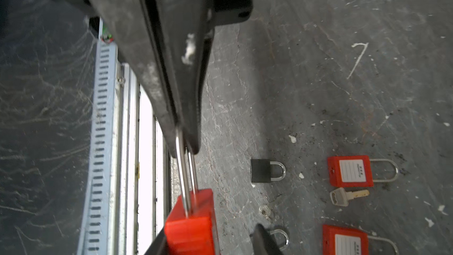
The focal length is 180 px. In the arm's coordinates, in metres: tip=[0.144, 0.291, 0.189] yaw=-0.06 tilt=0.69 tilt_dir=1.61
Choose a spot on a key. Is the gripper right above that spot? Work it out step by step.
Key: pixel (340, 196)
Where the gripper would land: (211, 231)
Offset right in the image ~ 0.168 m
Offset up in the image ~ -0.003 m
Image right, in the arm's axes = (cos(yaw), sin(yaw)) = (cos(-0.06), sin(-0.06)) = (0.998, -0.060)
Image up, in the arm's axes = (-sin(yaw), cos(yaw)) = (0.060, 0.998)
Move = offset right * image right + offset up * image up = 0.168 * (0.998, -0.060) + (-0.003) * (0.060, 0.998) = (0.167, -0.013) m
Goal = tip + move = (0.144, 0.291) + (0.167, -0.013) = (0.311, 0.278) m
Length of the move = sqrt(0.167**2 + (-0.013)**2) = 0.168 m
Lined up (within 0.02 m)? 0.168 >= 0.02, so no
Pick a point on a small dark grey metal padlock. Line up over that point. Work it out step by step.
Small dark grey metal padlock: pixel (261, 165)
Where the gripper would land: (211, 231)
Offset right in the image ~ 0.058 m
Offset up in the image ~ 0.038 m
Image right, in the arm's axes = (cos(yaw), sin(yaw)) = (cos(-0.06), sin(-0.06)) = (0.998, -0.060)
Image up, in the arm's axes = (-sin(yaw), cos(yaw)) = (0.060, 0.998)
Move = offset right * image right + offset up * image up = 0.058 * (0.998, -0.060) + 0.038 * (0.060, 0.998) = (0.060, 0.034) m
Goal = tip + move = (0.144, 0.291) + (0.060, 0.034) = (0.204, 0.325) m
Length of the move = sqrt(0.060**2 + 0.034**2) = 0.069 m
Lined up already (within 0.02 m)? 0.069 >= 0.02, so no
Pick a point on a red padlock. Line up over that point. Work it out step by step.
Red padlock: pixel (349, 169)
Where the gripper would land: (211, 231)
Offset right in the image ~ 0.173 m
Offset up in the image ~ 0.030 m
Image right, in the arm's axes = (cos(yaw), sin(yaw)) = (cos(-0.06), sin(-0.06)) = (0.998, -0.060)
Image up, in the arm's axes = (-sin(yaw), cos(yaw)) = (0.060, 0.998)
Move = offset right * image right + offset up * image up = 0.173 * (0.998, -0.060) + 0.030 * (0.060, 0.998) = (0.174, 0.020) m
Goal = tip + move = (0.144, 0.291) + (0.174, 0.020) = (0.318, 0.311) m
Length of the move = sqrt(0.174**2 + 0.020**2) = 0.175 m
Lined up already (within 0.02 m)? 0.175 >= 0.02, so no
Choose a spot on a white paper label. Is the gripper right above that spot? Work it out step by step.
White paper label: pixel (348, 245)
Where the gripper would land: (211, 231)
Offset right in the image ~ 0.160 m
Offset up in the image ~ -0.056 m
Image right, in the arm's axes = (cos(yaw), sin(yaw)) = (cos(-0.06), sin(-0.06)) = (0.998, -0.060)
Image up, in the arm's axes = (-sin(yaw), cos(yaw)) = (0.060, 0.998)
Move = offset right * image right + offset up * image up = 0.160 * (0.998, -0.060) + (-0.056) * (0.060, 0.998) = (0.156, -0.065) m
Goal = tip + move = (0.144, 0.291) + (0.156, -0.065) = (0.300, 0.226) m
Length of the move = sqrt(0.156**2 + (-0.065)**2) = 0.169 m
Lined up (within 0.02 m)? 0.169 >= 0.02, so no
